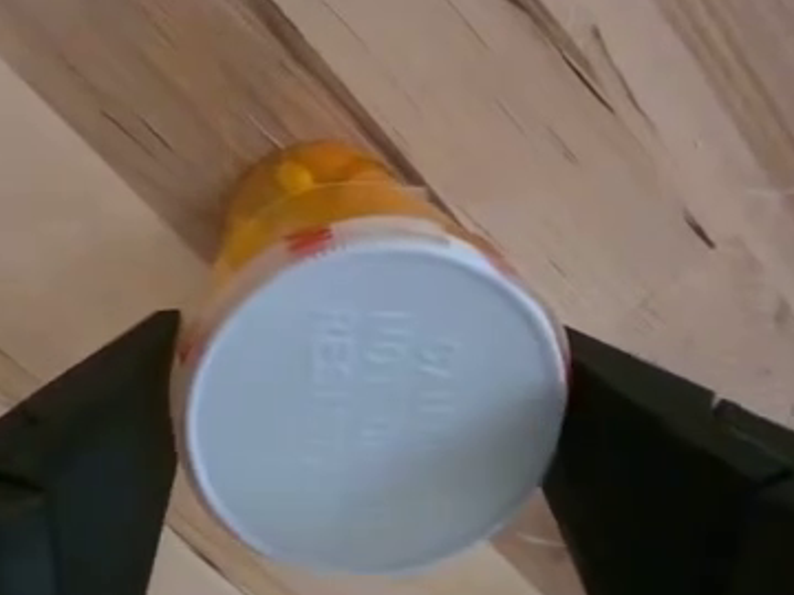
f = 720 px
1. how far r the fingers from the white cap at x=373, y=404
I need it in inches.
About 1.1 in.
